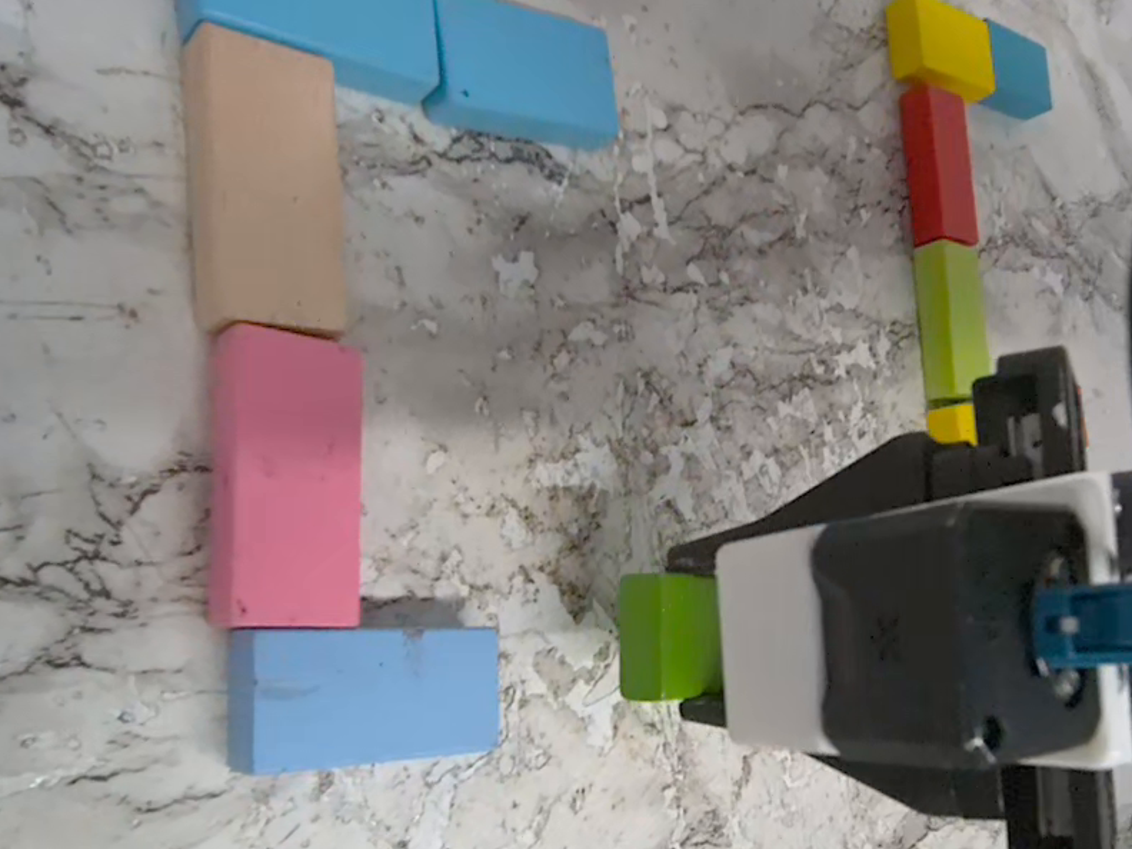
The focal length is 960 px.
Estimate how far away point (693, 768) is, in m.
0.303
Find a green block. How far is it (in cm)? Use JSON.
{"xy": [665, 599], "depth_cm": 23.3}
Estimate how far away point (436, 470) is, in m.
0.250
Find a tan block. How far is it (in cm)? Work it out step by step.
Pixel: (265, 183)
Edge pixels: (256, 37), (272, 326)
Span in the image = √((272 − 256)² + (326 − 37)²) = 289 px
True span ≈ 6.1 cm
Distance = focal length × true span ÷ span in the image = 960 × 6.1 ÷ 289 = 20.3 cm
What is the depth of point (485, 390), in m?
0.262
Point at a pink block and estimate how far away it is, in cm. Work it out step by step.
Pixel: (283, 379)
Edge pixels: (284, 626), (288, 331)
Span in the image = √((288 − 284)² + (626 − 331)²) = 295 px
True span ≈ 6.0 cm
Distance = focal length × true span ÷ span in the image = 960 × 6.0 ÷ 295 = 19.5 cm
